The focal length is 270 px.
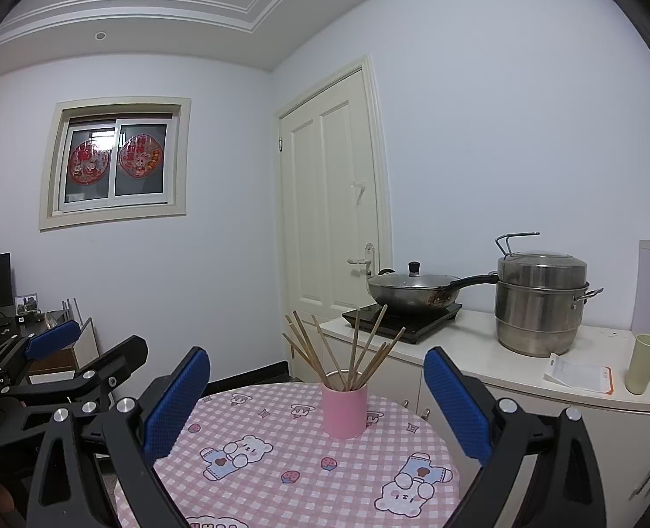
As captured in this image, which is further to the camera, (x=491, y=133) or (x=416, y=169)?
(x=416, y=169)

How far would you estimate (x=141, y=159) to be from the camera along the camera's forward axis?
4.595 ft

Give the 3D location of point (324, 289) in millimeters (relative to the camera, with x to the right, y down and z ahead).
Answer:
(-4, 154, 1619)

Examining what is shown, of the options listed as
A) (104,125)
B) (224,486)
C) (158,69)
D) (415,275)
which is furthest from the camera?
(158,69)

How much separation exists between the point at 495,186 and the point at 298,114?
137.7 cm

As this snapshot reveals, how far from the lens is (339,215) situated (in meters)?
1.458

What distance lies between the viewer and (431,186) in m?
1.023

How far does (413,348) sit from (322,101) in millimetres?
1499

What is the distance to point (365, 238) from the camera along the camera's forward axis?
1.331 m

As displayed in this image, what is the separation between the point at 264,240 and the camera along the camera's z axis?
1.898 meters

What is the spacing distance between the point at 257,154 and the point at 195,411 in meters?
1.787

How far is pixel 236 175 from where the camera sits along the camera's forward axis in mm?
1748

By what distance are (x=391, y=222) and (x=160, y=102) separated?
66.00 inches

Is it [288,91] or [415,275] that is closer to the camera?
[415,275]

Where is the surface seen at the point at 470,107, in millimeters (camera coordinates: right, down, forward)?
(576, -618, 822)

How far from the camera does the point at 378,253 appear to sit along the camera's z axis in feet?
4.159

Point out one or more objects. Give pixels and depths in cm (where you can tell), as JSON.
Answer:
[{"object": "wooden chopsticks", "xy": [354, 351]}, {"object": "pink cylindrical cup", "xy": [344, 410], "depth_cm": 40.3}, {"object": "pink checked cloth", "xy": [300, 490], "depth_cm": 28.6}]

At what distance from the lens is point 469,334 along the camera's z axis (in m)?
0.695
